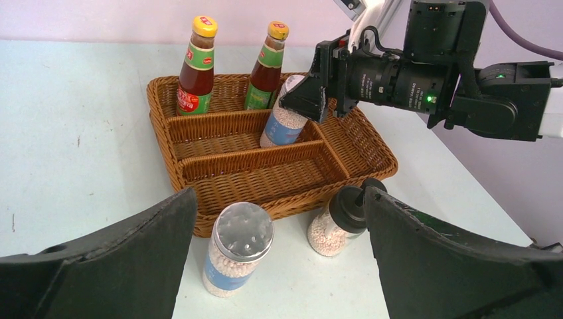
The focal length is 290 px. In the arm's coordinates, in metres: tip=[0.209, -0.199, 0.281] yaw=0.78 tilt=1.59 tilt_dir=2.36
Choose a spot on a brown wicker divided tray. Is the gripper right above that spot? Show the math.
Brown wicker divided tray: at (286, 177)
Where the gripper would land: (215, 314)
Offset right in the image ≈ 0.090 m
Offset up in the image ≈ 0.222 m
Image right, in the arm's axes = (cos(yaw), sin(yaw)) = (cos(0.78), sin(0.78)) = (0.711, 0.703)
Image up, in the arm's axes = (-sin(yaw), cos(yaw)) = (-0.703, 0.711)
Move = offset right × image right + offset up × image up = 0.090 × (0.711, 0.703) + 0.222 × (-0.703, 0.711) = (-0.092, 0.221) m
Target = tip + move = (0.209, -0.199) + (-0.092, 0.221) = (0.117, 0.022) m
Length of the move = √((-0.092)² + 0.221²) = 0.239 m
Lined up (within 0.02 m)? 0.239 ≥ 0.02, so no
